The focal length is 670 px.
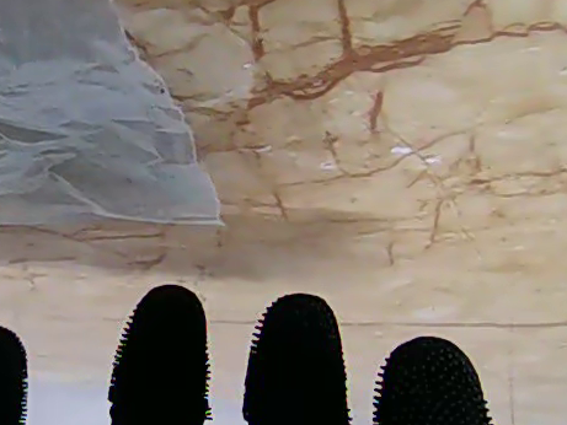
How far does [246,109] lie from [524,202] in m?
0.063

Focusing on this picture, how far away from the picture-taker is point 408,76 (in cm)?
11.6

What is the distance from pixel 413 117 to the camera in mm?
126

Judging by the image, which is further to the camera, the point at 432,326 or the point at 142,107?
the point at 432,326

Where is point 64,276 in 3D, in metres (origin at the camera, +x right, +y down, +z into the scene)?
(-0.070, 0.020, 0.208)

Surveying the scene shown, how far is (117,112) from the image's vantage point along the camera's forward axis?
0.392 ft

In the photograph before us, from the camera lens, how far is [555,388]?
30.1 centimetres

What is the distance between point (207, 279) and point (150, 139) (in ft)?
0.273

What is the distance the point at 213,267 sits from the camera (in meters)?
0.193

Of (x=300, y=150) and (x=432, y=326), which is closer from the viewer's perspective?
(x=300, y=150)

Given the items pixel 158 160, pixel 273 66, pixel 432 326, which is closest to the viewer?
pixel 273 66

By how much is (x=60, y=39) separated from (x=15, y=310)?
171mm

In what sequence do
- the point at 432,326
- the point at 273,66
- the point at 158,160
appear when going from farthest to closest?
the point at 432,326, the point at 158,160, the point at 273,66

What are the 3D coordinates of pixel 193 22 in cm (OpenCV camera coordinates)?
(-1.4, -2.8, 10.2)

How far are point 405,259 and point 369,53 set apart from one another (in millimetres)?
85

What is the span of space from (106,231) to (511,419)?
27.0 centimetres

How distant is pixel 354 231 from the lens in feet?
0.557

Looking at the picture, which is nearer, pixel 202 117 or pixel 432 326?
pixel 202 117

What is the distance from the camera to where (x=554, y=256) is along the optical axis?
178mm

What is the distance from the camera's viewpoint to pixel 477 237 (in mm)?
171

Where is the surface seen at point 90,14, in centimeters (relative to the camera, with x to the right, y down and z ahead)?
(-2.8, -2.9, 9.8)

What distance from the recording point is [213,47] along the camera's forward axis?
0.352 ft

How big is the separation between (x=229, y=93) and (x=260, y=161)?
2.3 centimetres
